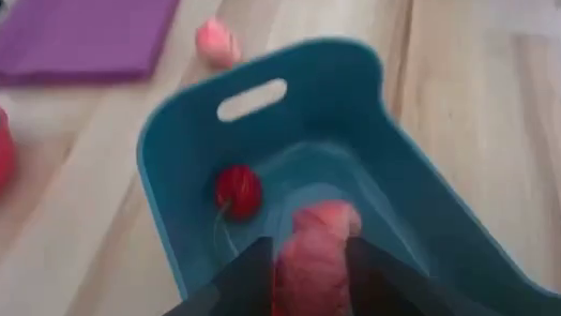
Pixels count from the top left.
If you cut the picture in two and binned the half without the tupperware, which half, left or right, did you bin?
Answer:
right
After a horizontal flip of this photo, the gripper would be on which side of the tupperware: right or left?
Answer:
left
